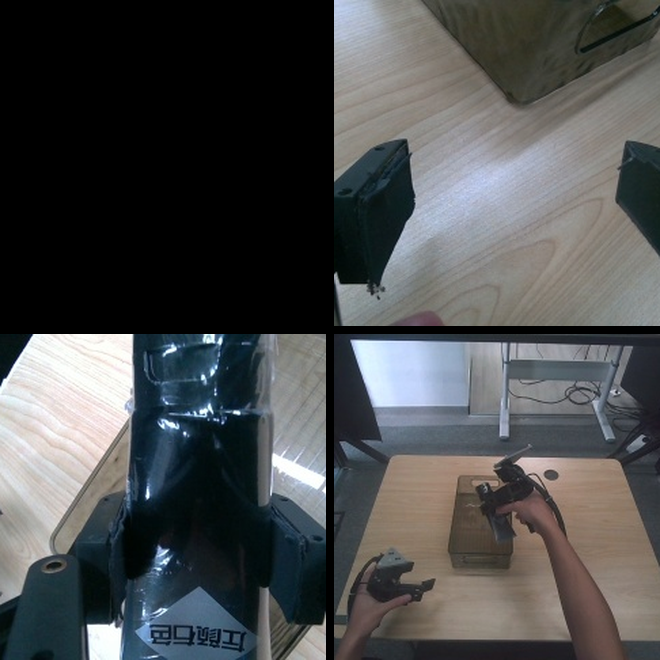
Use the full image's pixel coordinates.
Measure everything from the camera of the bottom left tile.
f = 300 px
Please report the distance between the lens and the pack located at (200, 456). about 7.4 cm
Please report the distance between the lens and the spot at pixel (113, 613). about 7.7 cm
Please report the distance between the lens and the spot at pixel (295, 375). about 22.7 cm
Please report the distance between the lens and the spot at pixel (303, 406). about 22.2 cm
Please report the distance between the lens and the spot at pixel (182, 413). about 7.5 cm
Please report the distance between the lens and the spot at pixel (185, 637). about 7.8 cm
